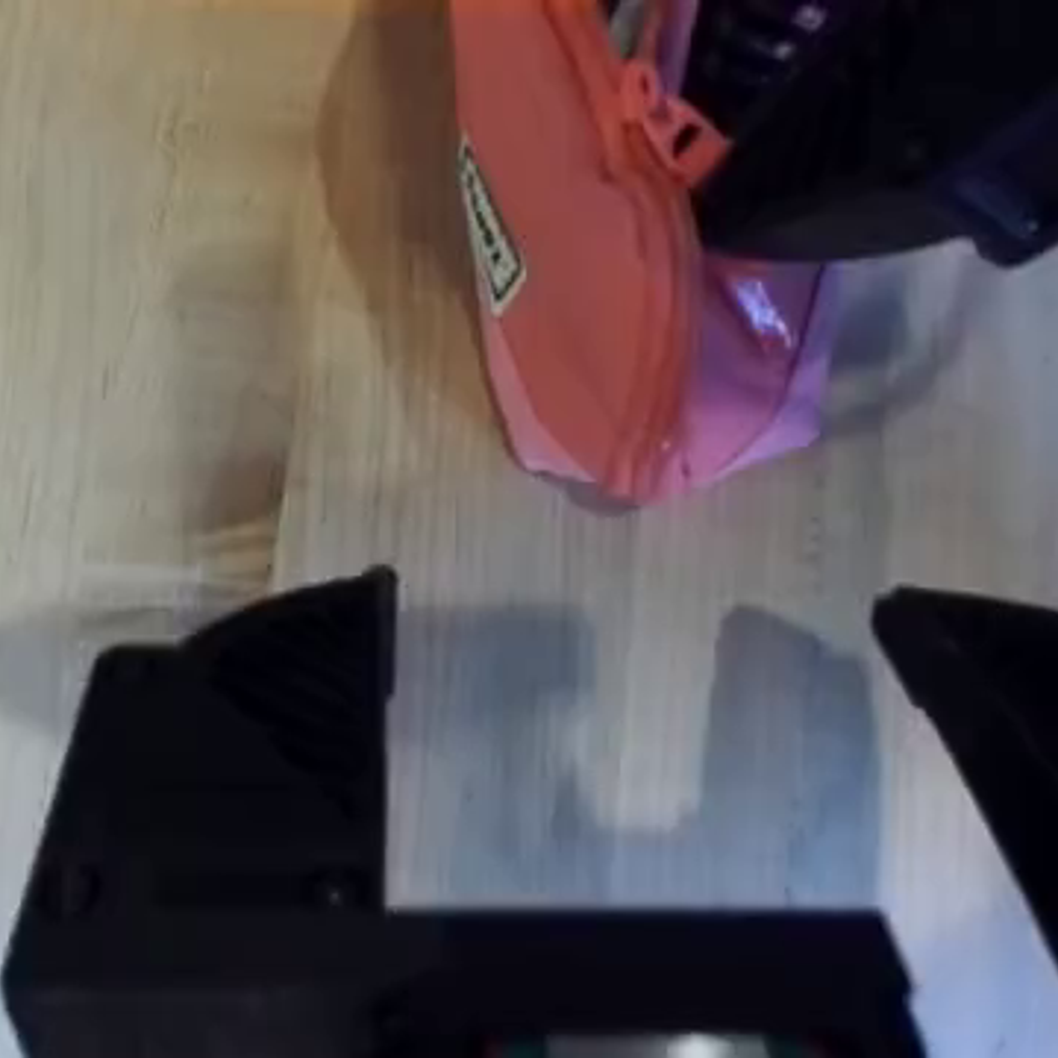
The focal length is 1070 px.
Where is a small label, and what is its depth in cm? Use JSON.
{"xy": [498, 254], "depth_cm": 22.7}
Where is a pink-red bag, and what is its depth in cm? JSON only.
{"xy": [653, 336], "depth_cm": 22.1}
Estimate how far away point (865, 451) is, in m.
0.286
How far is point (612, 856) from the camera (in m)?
0.262
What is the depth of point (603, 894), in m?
0.261
